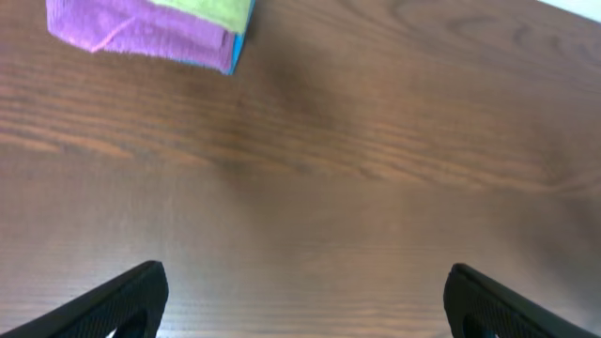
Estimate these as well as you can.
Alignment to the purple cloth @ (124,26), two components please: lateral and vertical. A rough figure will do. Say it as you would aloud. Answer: Fifteen centimetres left and seven centimetres up.
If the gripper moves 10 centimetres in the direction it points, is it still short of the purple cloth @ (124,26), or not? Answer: Yep.
